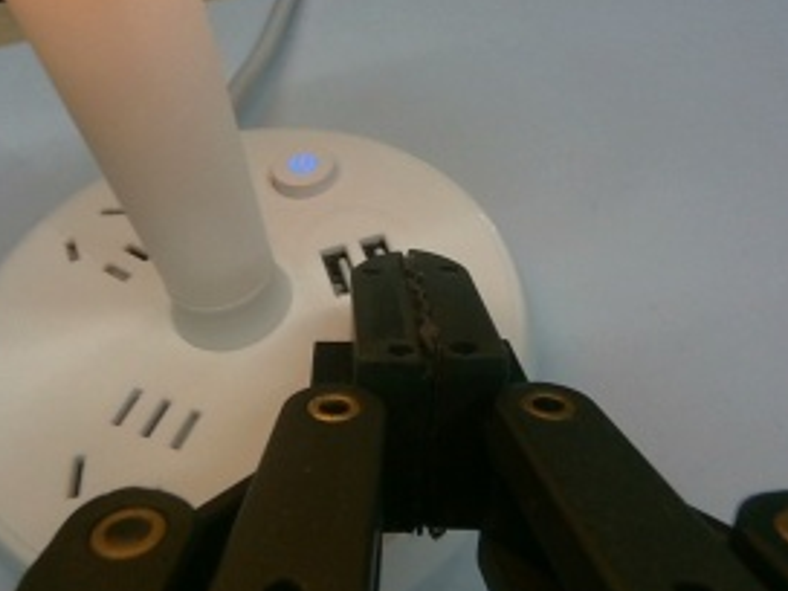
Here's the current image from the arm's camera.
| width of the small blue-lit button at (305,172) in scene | 14 millimeters |
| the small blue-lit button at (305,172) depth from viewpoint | 148 millimeters |
